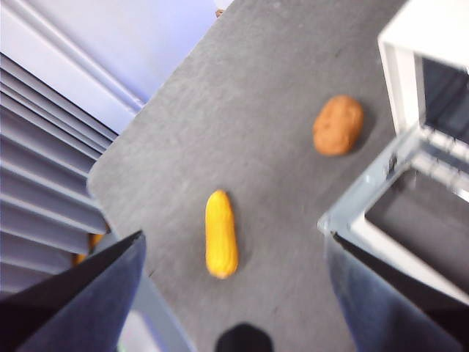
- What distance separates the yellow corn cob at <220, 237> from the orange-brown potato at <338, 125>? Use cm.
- 22.7 cm
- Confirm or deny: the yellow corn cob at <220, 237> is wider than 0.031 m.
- yes
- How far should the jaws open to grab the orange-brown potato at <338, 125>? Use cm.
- 6.1 cm
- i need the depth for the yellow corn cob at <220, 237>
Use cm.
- 47.7 cm
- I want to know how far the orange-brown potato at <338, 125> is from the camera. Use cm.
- 44.5 cm
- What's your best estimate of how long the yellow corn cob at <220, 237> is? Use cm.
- 13.4 cm
